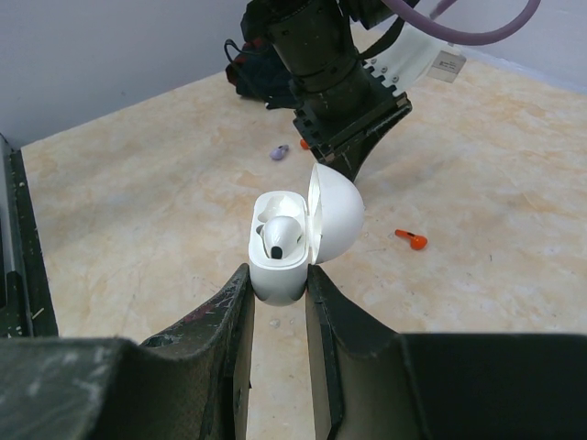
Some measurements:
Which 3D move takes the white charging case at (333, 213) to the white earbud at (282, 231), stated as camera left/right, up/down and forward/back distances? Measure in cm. left by 1.6; down by 0.6; forward by 0.6
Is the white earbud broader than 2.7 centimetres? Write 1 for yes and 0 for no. 0
